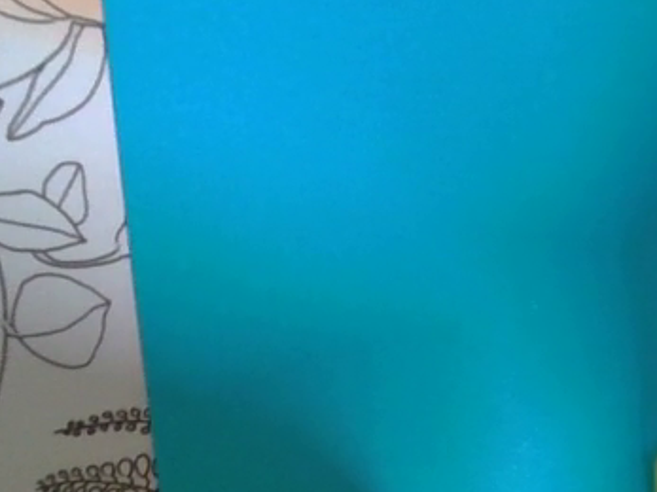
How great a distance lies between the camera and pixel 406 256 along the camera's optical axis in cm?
8.9

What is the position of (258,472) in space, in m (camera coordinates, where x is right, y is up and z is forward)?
(-0.008, -0.026, 0.082)

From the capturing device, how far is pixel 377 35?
3.40 inches

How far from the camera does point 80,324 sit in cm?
7.5

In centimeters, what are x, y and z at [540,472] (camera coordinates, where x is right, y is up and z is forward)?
(2.9, -3.1, 9.6)

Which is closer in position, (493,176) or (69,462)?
(69,462)

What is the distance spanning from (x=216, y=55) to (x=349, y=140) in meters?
0.017

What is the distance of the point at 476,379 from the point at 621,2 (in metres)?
0.056

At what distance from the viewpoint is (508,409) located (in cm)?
9.5

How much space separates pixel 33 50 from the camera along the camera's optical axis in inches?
2.87

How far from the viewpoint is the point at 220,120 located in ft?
0.262

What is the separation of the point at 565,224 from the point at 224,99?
49 millimetres

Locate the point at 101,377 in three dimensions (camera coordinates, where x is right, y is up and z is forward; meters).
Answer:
(-0.023, -0.013, 0.075)

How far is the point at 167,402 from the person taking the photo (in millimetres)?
78

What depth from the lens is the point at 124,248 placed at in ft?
0.252

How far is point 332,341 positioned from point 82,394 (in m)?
0.028

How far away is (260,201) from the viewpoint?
0.267 feet
